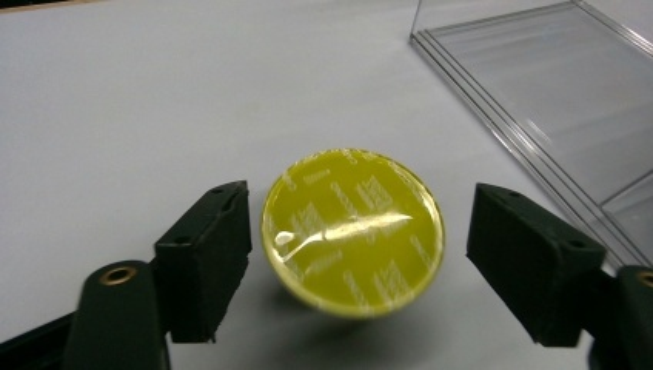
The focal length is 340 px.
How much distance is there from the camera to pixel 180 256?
7.2 cm

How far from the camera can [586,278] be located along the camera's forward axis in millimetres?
80

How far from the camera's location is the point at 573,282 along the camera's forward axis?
0.080 meters

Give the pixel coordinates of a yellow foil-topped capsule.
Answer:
[353, 232]

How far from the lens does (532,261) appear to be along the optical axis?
0.290 feet

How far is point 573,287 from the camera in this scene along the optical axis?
81mm

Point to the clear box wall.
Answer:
[555,93]
